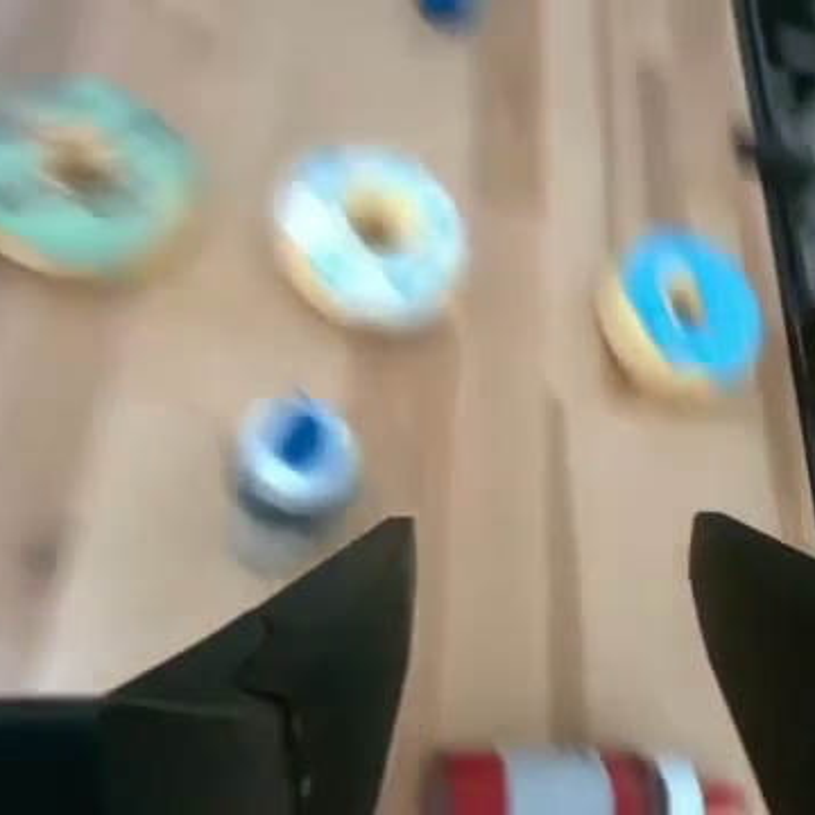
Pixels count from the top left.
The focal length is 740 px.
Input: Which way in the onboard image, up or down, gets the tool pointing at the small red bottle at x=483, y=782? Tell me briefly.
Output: Down, in its own frame.
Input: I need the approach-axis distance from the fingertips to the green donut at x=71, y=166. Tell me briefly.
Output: 198 millimeters or so.
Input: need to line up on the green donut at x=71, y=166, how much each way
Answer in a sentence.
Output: Shift 174 millimeters left and 50 millimeters up.
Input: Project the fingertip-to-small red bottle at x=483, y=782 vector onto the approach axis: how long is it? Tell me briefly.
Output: Approx. 87 millimeters.
